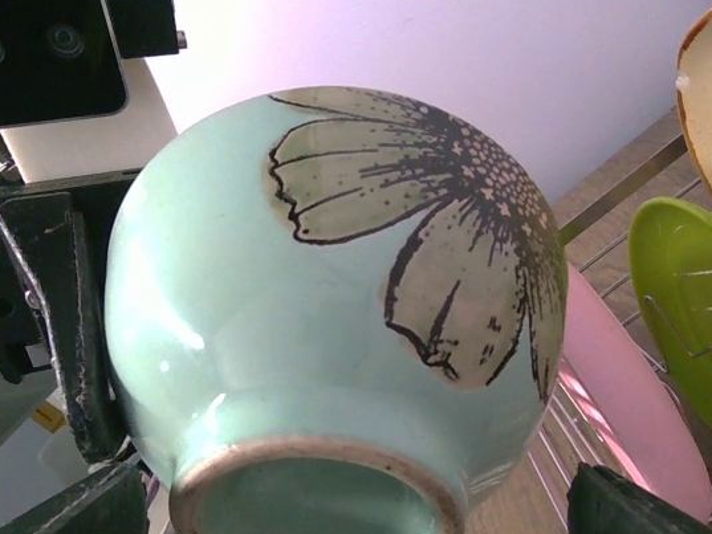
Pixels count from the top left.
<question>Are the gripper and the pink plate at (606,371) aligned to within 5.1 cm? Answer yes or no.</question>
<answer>No</answer>
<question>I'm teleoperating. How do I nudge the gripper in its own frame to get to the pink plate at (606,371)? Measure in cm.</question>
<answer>Right by 9.5 cm; down by 3.3 cm; forward by 9.7 cm</answer>
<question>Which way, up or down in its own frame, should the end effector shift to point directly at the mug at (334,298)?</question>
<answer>Up</answer>
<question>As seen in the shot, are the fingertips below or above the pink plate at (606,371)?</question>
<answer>Below</answer>
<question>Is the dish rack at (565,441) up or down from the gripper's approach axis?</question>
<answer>Down</answer>
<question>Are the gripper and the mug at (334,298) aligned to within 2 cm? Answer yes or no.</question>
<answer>No</answer>
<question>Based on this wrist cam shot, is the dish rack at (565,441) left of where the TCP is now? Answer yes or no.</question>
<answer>No</answer>
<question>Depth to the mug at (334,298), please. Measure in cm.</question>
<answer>Roughly 8.6 cm</answer>
